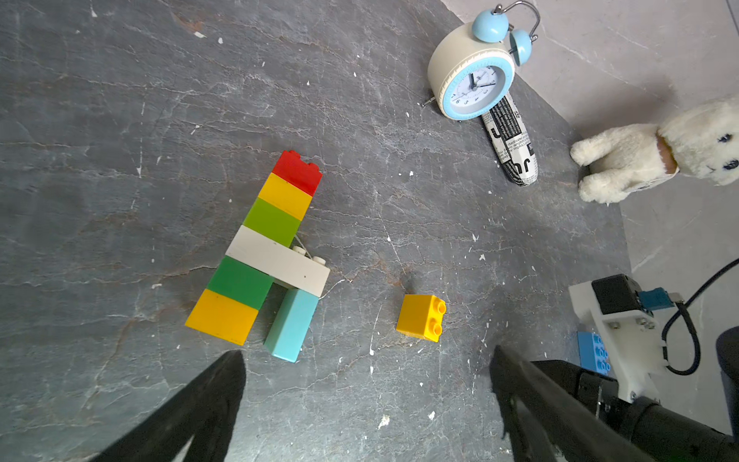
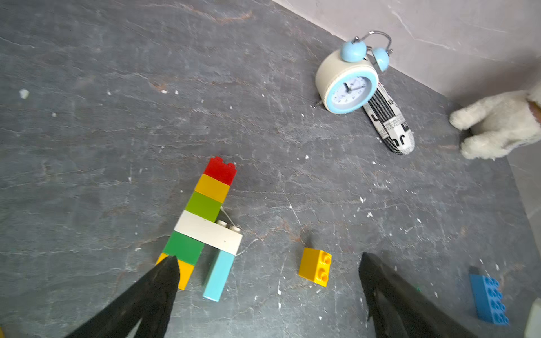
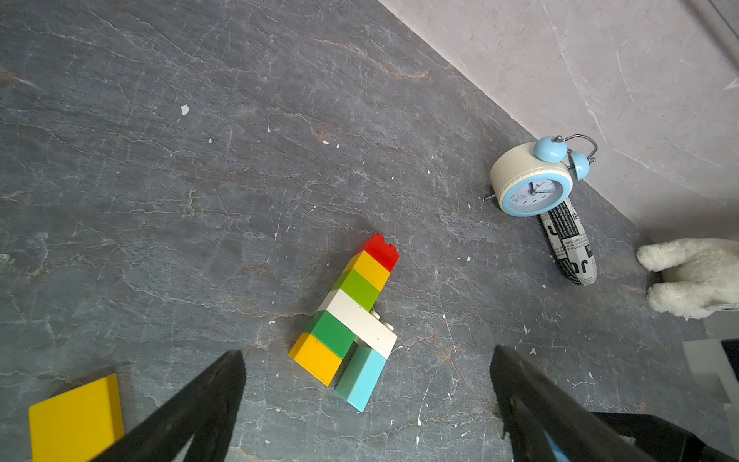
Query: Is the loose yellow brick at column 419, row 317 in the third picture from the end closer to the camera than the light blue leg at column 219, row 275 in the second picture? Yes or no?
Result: No
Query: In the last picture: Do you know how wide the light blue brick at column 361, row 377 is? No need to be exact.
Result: 3 cm
